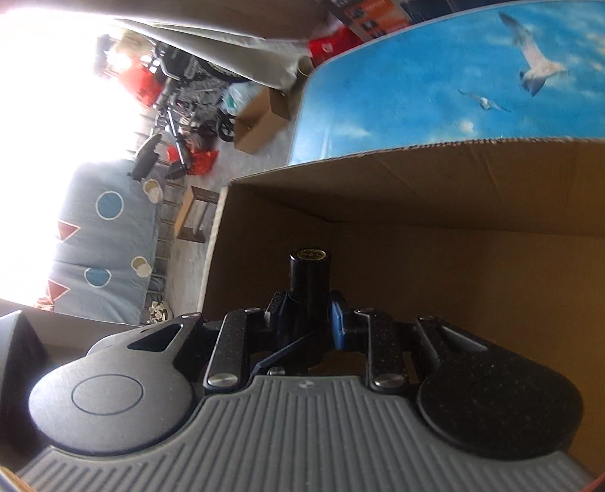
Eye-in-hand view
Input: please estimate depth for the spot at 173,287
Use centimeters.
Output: 200.2
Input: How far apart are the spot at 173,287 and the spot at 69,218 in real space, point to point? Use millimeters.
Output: 1010
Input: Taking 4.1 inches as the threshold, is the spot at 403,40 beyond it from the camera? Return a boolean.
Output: true
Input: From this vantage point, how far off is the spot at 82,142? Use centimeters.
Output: 155.1
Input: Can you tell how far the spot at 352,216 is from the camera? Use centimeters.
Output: 22.8
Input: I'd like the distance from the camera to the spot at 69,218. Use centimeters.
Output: 156.6
